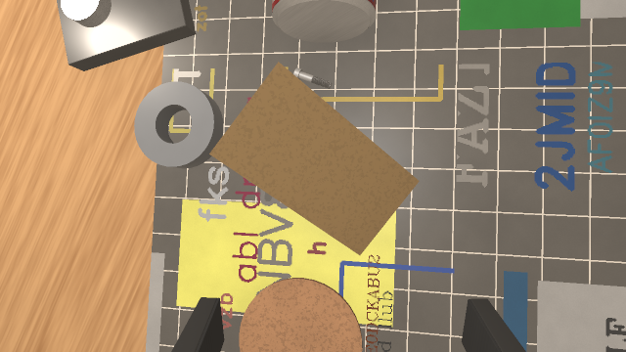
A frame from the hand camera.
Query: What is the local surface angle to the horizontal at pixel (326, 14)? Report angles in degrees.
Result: 90
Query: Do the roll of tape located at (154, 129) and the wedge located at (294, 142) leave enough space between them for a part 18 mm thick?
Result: yes
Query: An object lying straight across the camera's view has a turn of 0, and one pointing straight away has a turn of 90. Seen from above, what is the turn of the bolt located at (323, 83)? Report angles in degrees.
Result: 22
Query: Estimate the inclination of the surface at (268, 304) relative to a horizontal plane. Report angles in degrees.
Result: 0
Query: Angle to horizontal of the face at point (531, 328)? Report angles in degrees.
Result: 0
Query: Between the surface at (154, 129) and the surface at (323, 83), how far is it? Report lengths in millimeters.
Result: 143
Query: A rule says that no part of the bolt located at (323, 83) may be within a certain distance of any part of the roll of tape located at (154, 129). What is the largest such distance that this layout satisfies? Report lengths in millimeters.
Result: 68
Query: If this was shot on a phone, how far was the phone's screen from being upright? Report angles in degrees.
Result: 80
